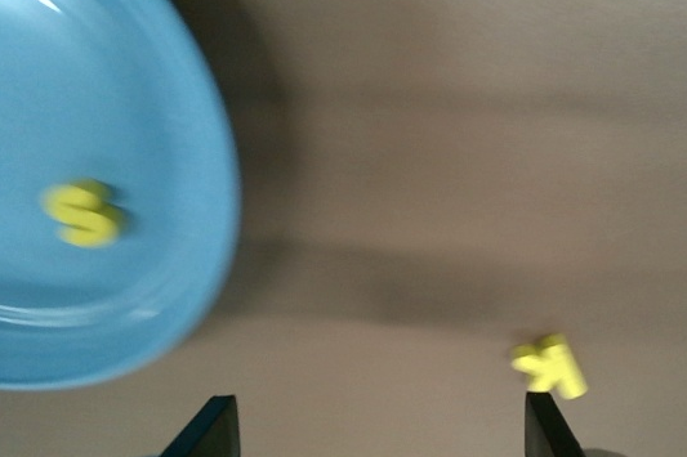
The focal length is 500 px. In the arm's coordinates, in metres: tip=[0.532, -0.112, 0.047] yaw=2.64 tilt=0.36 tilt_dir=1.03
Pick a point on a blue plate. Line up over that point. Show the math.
Blue plate: at (108, 97)
Going straight down, the gripper lands at: (392, 304)
Error right in the image ≈ -0.095 m
Error up in the image ≈ 0.092 m
Image right, in the arm's axes = (cos(yaw), sin(yaw)) = (cos(2.64), sin(2.64)) = (-0.877, 0.481)
Image up, in the arm's axes = (-sin(yaw), cos(yaw)) = (-0.481, -0.877)
Move = error right × image right + error up × image up = -0.095 × (-0.877, 0.481) + 0.092 × (-0.481, -0.877) = (0.039, -0.126) m
Goal = tip + move = (0.532, -0.112) + (0.039, -0.126) = (0.571, -0.238) m
Distance to move = √(0.039² + (-0.126)²) = 0.132 m
Lined up already (within 0.02 m)? 0.132 ≥ 0.02, so no
